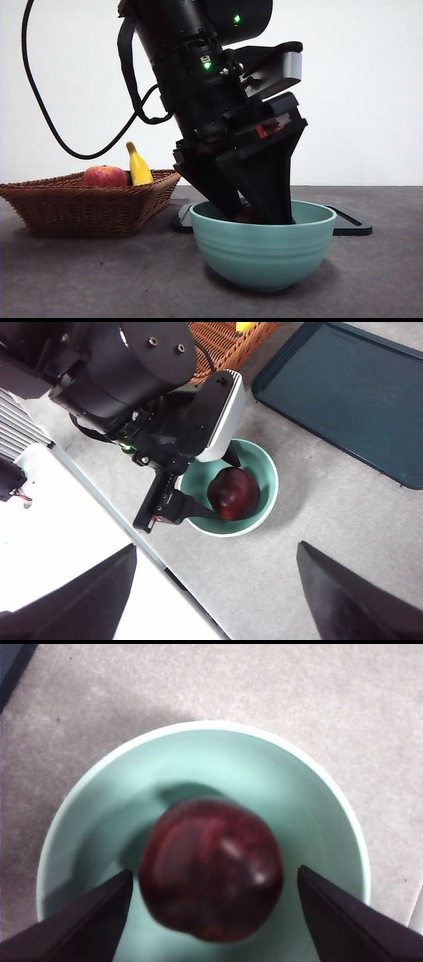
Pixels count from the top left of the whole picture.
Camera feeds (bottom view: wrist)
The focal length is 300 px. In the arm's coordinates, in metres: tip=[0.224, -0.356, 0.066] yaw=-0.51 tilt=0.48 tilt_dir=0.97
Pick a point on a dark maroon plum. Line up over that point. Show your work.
Dark maroon plum: pixel (211, 843)
Going straight down, the gripper lands at: (218, 875)
Gap right in the picture ≈ -0.003 m
Gap up in the picture ≈ 0.013 m
Picture right, in the arm's axes = (cos(yaw), sin(yaw)) = (cos(-0.51), sin(-0.51)) = (0.873, -0.488)
Picture up, in the arm's axes = (-sin(yaw), cos(yaw)) = (0.488, 0.873)
Move = gap right × picture right + gap up × picture up = -0.003 × (0.873, -0.488) + 0.013 × (0.488, 0.873) = (0.004, 0.013) m
Goal = tip + move = (0.224, -0.356) + (0.004, 0.013) = (0.228, -0.343) m
Distance to move = √(0.004² + 0.013²) = 0.014 m
Lined up to begin with (within 0.02 m)? 0.014 < 0.02, so yes
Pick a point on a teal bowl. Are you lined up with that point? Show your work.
Teal bowl: pixel (198, 727)
Going straight down, the gripper lands at: (218, 875)
Gap right in the picture ≈ -0.008 m
Gap up in the picture ≈ 0.056 m
Picture right, in the arm's axes = (cos(yaw), sin(yaw)) = (cos(-0.51), sin(-0.51)) = (0.873, -0.488)
Picture up, in the arm's axes = (-sin(yaw), cos(yaw)) = (0.488, 0.873)
Move = gap right × picture right + gap up × picture up = -0.008 × (0.873, -0.488) + 0.056 × (0.488, 0.873) = (0.020, 0.053) m
Goal = tip + move = (0.224, -0.356) + (0.020, 0.053) = (0.244, -0.303) m
Distance to move = √(0.020² + 0.053²) = 0.057 m
Lined up (within 0.02 m)? 0.057 ≥ 0.02, so no
